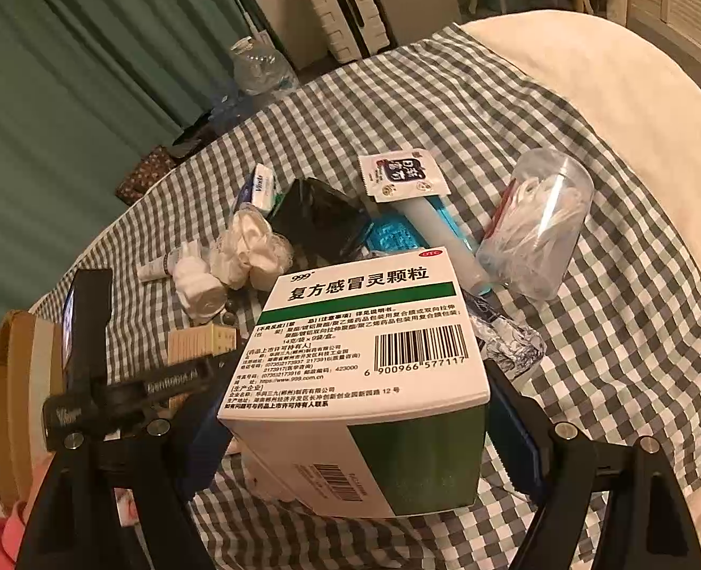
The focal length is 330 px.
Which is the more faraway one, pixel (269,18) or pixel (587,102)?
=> pixel (269,18)
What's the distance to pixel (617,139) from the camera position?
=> 0.199 m
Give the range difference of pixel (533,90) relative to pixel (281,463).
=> 0.144 m
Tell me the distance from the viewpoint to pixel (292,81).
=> 1.274 m
